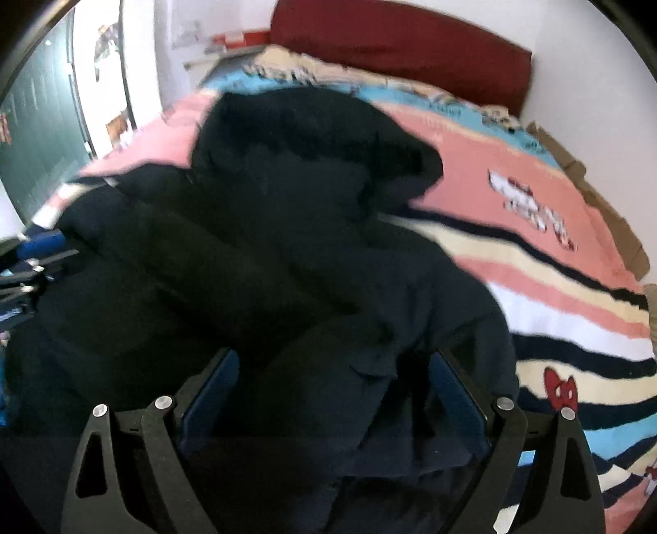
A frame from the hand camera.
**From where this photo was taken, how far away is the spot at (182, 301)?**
146 millimeters

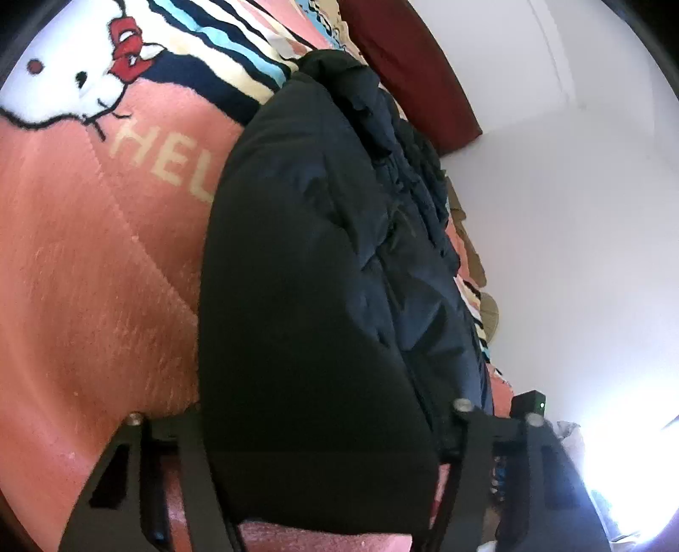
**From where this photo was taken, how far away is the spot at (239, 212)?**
87 millimeters

